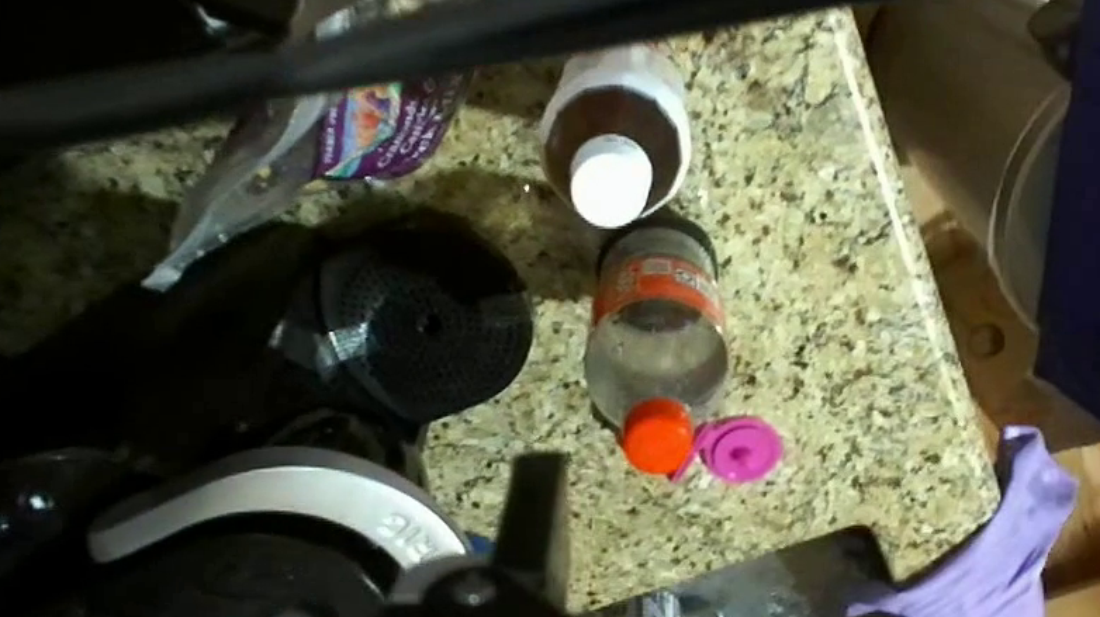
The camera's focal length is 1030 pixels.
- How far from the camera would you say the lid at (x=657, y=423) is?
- 43.6 centimetres
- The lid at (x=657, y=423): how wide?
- 3.0 centimetres
